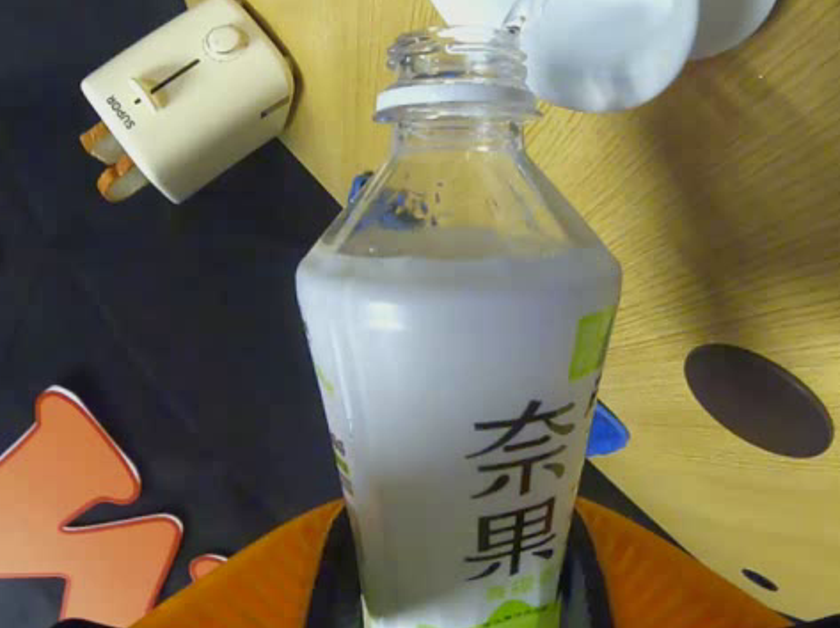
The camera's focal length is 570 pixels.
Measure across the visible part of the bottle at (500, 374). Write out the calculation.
True span ≈ 4.7 cm
Edge pixels: (324, 407), (605, 356)
Span in pixels = sqrt((605 - 324)^2 + (407 - 356)^2) = 286 px
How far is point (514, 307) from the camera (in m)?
0.079
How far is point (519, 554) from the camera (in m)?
0.094
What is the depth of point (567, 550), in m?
0.111
